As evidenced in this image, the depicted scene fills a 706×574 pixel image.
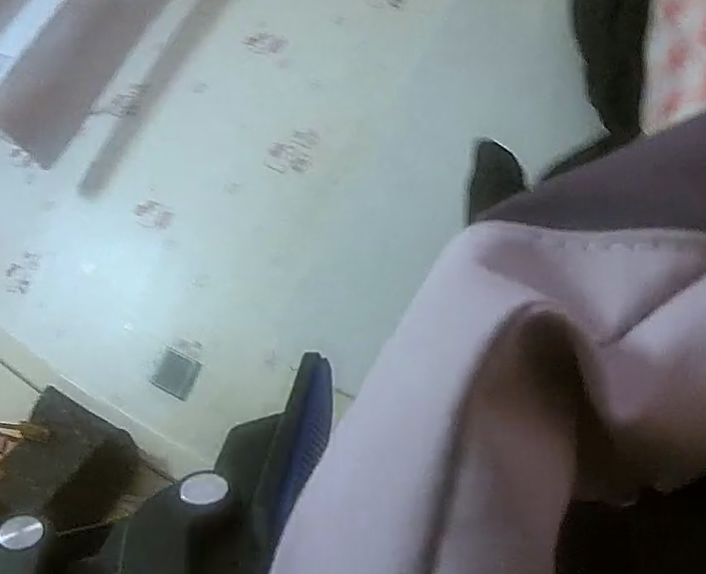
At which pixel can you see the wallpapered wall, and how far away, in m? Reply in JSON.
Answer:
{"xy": [227, 114], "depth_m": 1.433}

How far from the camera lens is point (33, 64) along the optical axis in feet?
4.216

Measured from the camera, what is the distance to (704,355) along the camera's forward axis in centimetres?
7.1

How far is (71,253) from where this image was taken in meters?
1.367

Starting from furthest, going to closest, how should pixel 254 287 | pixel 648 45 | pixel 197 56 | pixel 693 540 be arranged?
1. pixel 197 56
2. pixel 254 287
3. pixel 648 45
4. pixel 693 540

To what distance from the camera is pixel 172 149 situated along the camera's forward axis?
4.664 ft

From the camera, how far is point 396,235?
1240 mm

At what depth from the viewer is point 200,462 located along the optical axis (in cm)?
114.6

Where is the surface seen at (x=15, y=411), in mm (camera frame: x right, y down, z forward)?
(-774, 299, 1242)

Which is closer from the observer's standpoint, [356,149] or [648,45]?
[648,45]

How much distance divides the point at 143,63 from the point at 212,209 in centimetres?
55.5

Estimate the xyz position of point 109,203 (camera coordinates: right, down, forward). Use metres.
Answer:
(-0.590, -0.188, 1.399)

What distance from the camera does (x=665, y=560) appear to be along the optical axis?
65 mm

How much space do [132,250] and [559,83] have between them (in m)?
1.043

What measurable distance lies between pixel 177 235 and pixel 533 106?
84.2cm

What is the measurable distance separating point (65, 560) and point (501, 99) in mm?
1367

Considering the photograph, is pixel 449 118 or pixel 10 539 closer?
pixel 10 539

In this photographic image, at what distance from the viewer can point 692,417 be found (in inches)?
2.75
